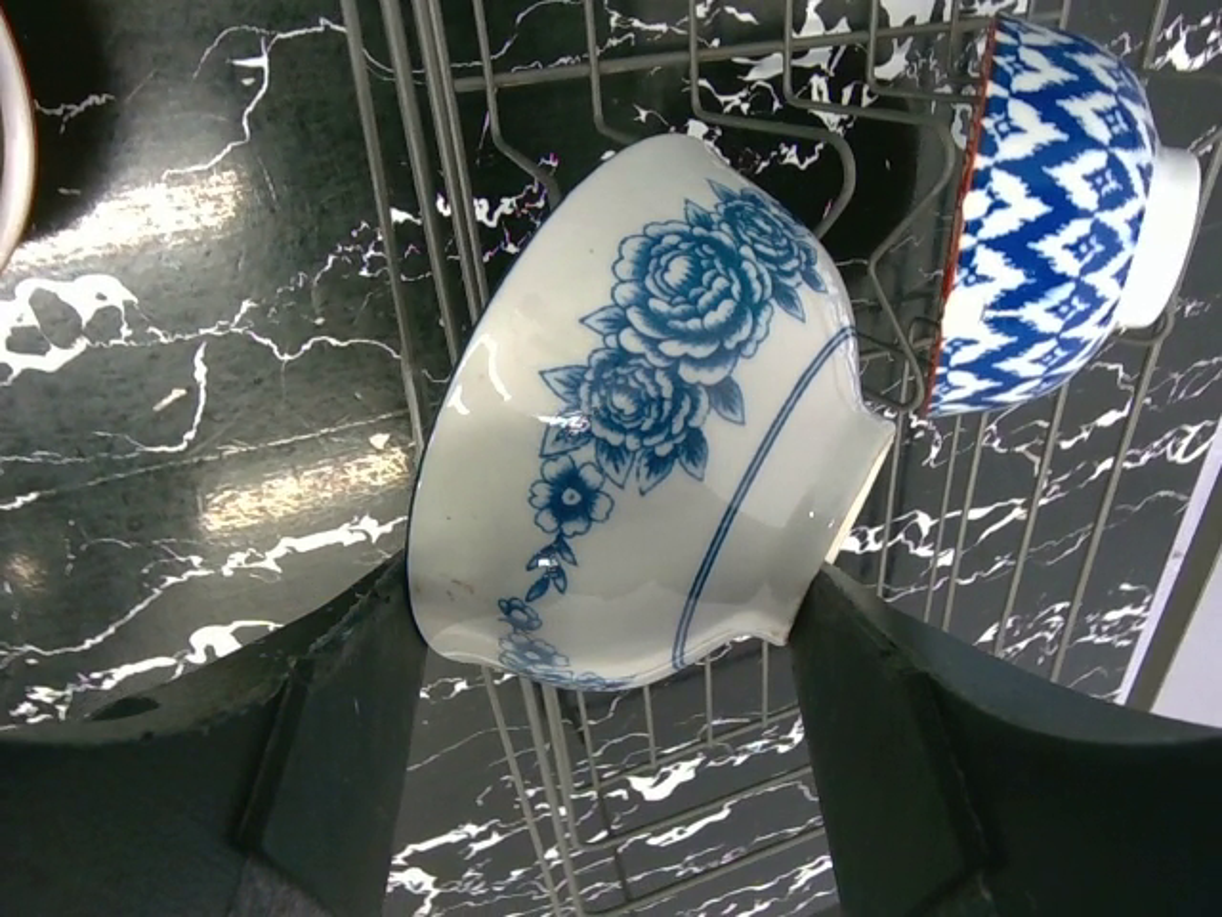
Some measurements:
- i want the patterned bowl at x=655, y=453 where the rack at x=569, y=774 is. how far left/right, up/down and forward/back in camera terms? Measure in centimeters. A rough figure will do. Positive means left and up and forward.
= 3, -16, 27
- Is the patterned bowl at x=655, y=453 too wide to fit in a gripper that opens to 10 centimeters? (yes/no)
= no
